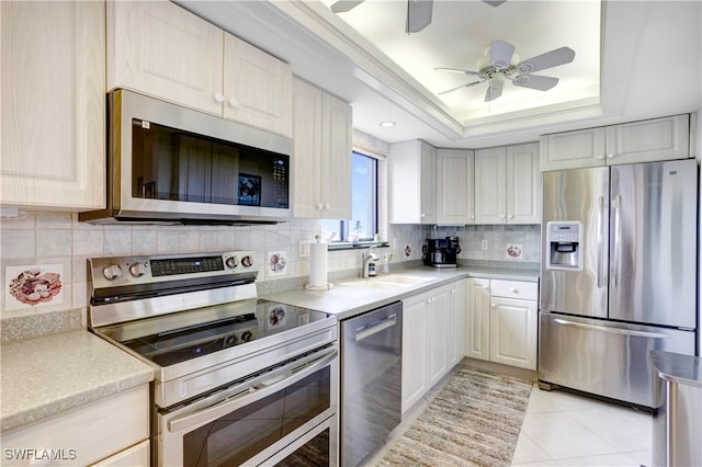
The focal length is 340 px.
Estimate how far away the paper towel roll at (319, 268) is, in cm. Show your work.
Endpoints: (318, 241), (317, 289)
Actual size ≈ 30.7 cm
Size in the image = √((318 − 317)² + (289 − 241)²) = 48 px
Distance = focal length × actual size / size in the image = 340 × 30.7 / 48 = 217.5 cm
